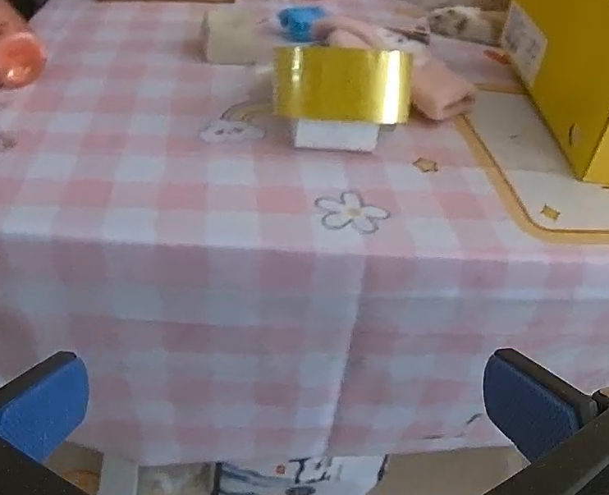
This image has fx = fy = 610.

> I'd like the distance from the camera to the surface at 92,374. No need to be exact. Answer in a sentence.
It's about 0.34m away.
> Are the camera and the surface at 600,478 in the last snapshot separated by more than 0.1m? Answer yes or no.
no
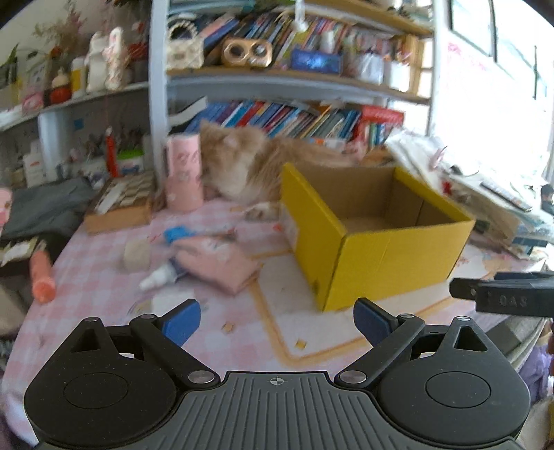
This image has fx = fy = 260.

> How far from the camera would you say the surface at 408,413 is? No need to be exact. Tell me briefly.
0.04m, roughly.
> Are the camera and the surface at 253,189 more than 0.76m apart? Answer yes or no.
no
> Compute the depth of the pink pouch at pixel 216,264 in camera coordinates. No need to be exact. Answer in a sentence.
It's 0.33m away.
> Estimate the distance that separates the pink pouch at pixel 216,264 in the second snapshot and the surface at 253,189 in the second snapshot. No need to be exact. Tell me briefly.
Somewhere around 0.28m.
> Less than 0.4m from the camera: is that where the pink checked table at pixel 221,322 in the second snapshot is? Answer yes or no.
yes
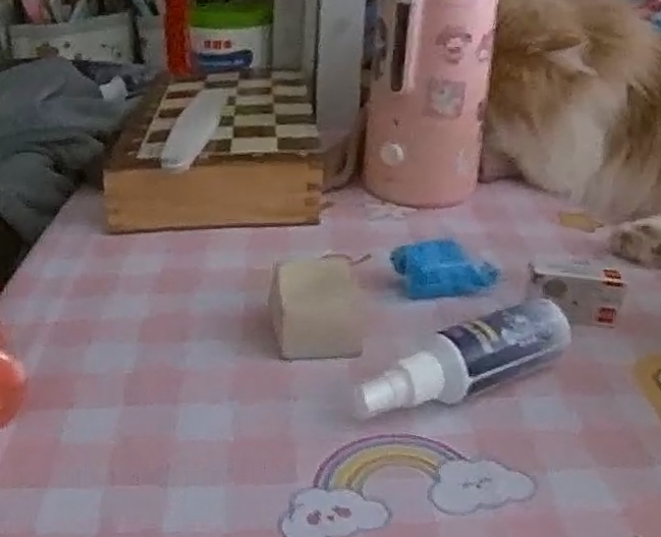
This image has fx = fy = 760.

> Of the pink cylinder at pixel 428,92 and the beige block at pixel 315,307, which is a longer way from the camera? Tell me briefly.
the pink cylinder
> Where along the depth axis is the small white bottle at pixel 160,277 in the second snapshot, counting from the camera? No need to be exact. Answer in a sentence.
That's 0.31m.
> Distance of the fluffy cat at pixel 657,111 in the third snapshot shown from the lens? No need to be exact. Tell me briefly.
Depth: 0.55m.
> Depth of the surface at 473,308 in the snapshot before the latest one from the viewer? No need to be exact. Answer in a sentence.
That's 0.30m.
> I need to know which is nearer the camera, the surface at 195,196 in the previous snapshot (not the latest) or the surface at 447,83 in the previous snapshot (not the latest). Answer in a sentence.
I'd say the surface at 195,196 in the previous snapshot (not the latest).
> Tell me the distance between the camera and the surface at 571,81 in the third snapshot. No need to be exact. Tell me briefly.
Looks like 0.57m.
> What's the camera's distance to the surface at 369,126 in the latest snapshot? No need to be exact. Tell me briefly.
About 0.55m from the camera.
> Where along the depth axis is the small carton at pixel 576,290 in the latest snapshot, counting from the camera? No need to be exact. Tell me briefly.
Approximately 0.40m.
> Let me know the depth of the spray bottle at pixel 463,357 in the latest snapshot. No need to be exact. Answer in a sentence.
It's 0.32m away.
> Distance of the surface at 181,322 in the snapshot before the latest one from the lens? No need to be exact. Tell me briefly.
Roughly 0.11m.
